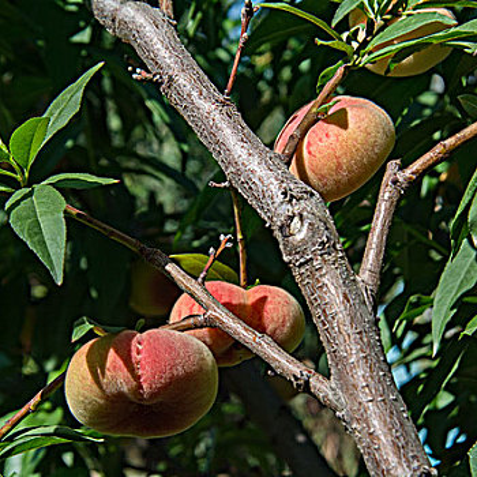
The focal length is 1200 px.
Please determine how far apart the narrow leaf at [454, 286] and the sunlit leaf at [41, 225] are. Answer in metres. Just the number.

0.213

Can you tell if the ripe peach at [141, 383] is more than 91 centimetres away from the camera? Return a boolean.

false

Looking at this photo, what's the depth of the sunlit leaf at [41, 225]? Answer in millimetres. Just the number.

478

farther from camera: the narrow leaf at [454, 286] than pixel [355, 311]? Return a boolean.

true

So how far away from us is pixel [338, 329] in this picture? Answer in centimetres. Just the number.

44.8

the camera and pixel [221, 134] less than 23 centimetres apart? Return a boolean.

false

